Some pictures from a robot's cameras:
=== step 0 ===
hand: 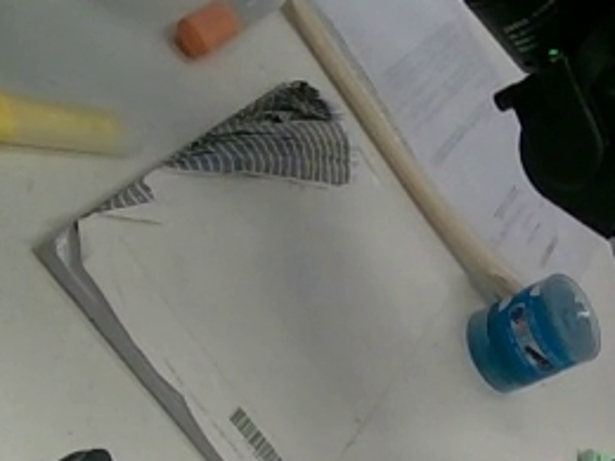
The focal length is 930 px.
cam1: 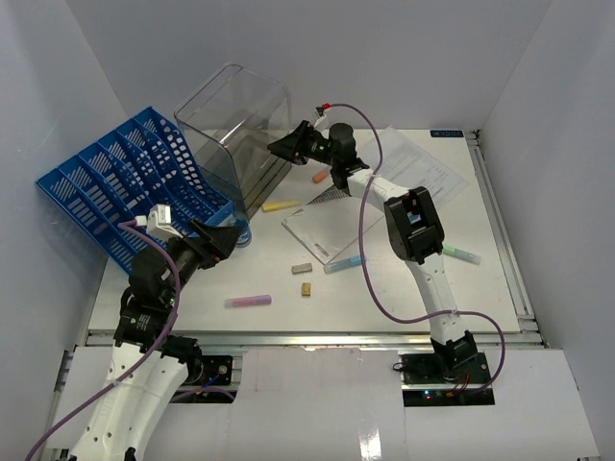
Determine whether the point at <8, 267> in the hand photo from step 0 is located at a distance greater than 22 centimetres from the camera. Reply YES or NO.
YES
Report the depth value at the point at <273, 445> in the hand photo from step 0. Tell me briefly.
47.1 centimetres or so.
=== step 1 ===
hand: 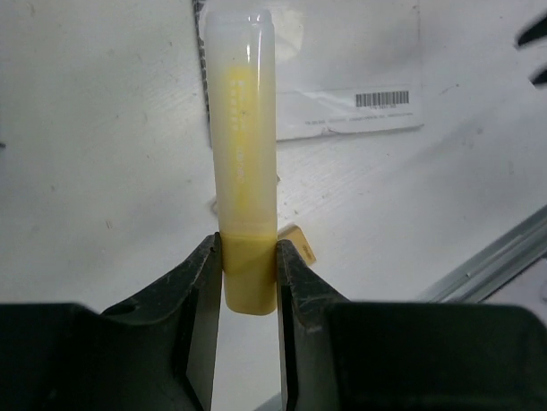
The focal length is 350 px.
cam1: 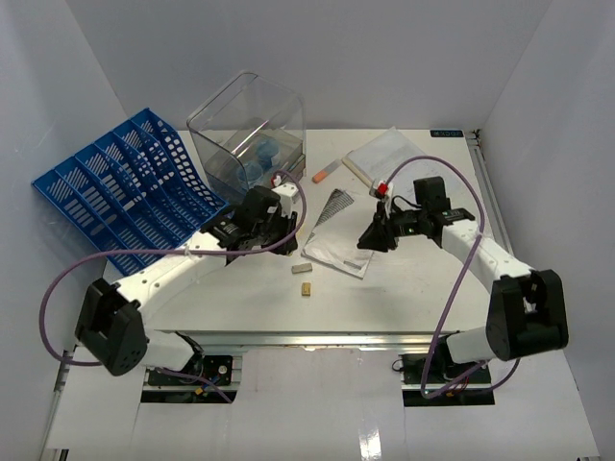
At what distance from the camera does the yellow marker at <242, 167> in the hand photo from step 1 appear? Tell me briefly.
12.9 centimetres or so.
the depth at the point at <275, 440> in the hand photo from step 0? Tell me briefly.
47.4 centimetres.
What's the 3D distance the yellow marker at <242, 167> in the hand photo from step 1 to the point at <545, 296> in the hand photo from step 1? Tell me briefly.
It's about 40.2 centimetres.
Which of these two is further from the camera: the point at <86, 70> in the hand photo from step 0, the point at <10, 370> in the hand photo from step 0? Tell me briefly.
The point at <86, 70> in the hand photo from step 0, by depth.
